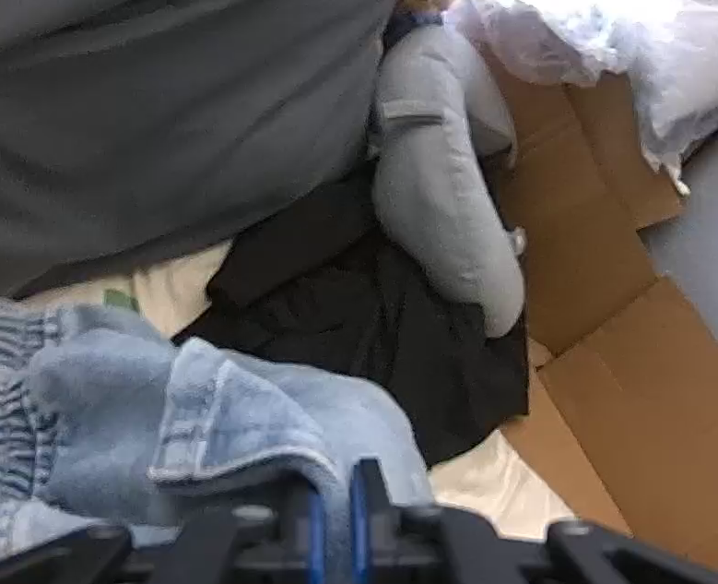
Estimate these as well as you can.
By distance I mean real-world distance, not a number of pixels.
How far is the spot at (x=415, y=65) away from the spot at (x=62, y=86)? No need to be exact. Approx. 0.31 m.
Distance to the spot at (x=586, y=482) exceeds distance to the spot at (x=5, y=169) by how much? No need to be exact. Approx. 0.40 m.
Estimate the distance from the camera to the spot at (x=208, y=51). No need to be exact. Approx. 0.41 m.
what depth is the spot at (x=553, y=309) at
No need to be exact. Approx. 0.81 m.
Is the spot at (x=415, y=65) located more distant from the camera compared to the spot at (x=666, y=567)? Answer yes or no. Yes.
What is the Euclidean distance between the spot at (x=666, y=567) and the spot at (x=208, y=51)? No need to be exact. Approx. 0.40 m.
